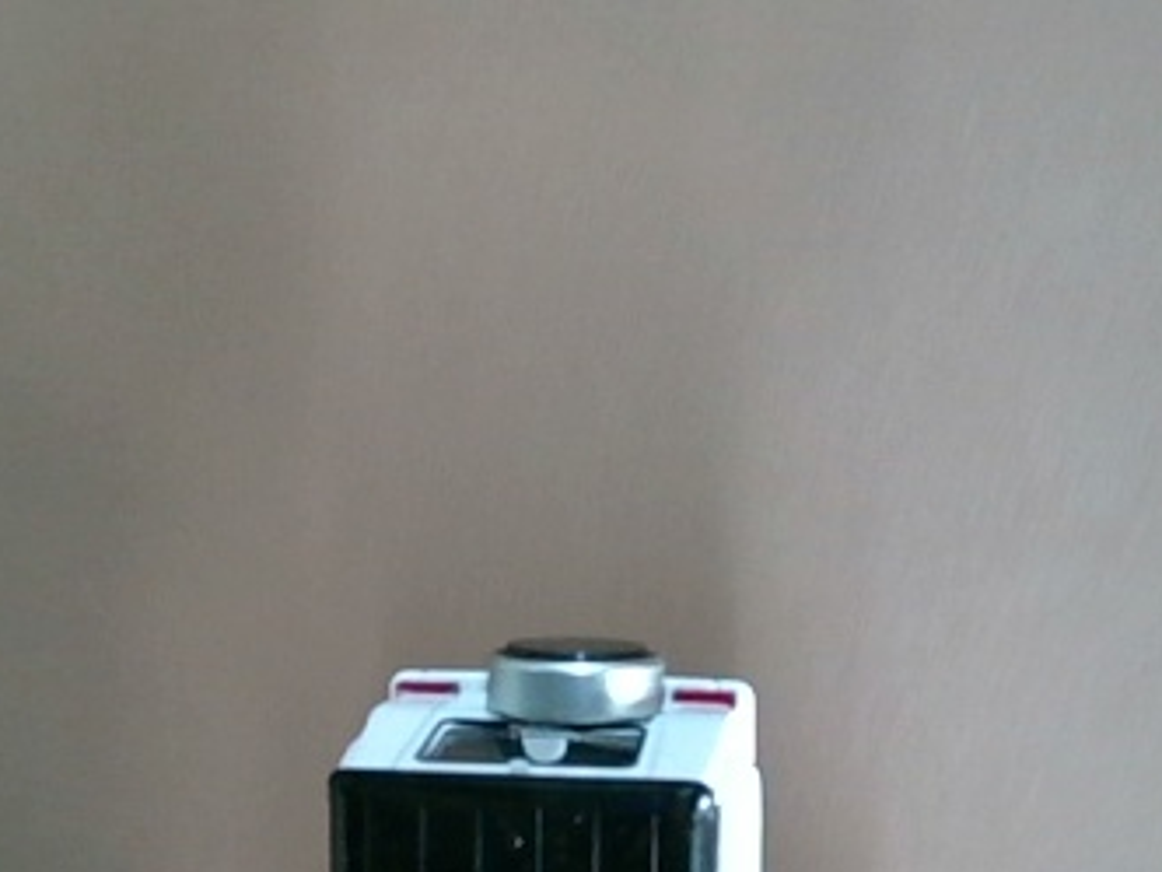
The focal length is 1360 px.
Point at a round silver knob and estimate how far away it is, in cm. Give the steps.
Pixel: (547, 681)
Edges: (488, 682), (659, 682)
Size in the image = 659 - 488 = 171 px
True size ~ 2.0 cm
Distance from the camera = focal length * true size / size in the image = 1360 * 2.0 / 171 = 15.9 cm
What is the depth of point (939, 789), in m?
0.214
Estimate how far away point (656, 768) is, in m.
0.145
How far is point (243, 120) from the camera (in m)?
0.229
